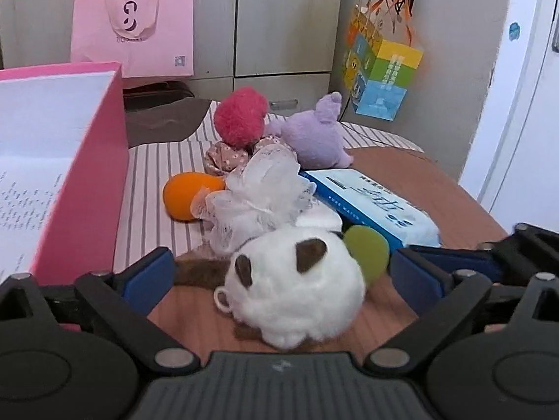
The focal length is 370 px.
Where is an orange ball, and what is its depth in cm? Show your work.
Pixel: (181, 187)
Edge pixels: (168, 214), (206, 173)
Apparent span = sqrt((206 - 168)^2 + (214 - 173)^2) = 56 px
Physical span ≈ 4.7 cm
Depth = focal length * physical span / apparent span = 370 * 4.7 / 56 = 31.1 cm
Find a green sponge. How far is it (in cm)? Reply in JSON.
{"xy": [369, 249], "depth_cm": 25.7}
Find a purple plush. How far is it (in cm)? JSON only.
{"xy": [312, 133], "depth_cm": 34.7}
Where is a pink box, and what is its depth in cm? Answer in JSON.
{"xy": [3, 176], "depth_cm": 31.7}
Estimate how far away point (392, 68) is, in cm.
77.5
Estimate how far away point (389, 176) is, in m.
0.405
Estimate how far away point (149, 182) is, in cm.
34.8
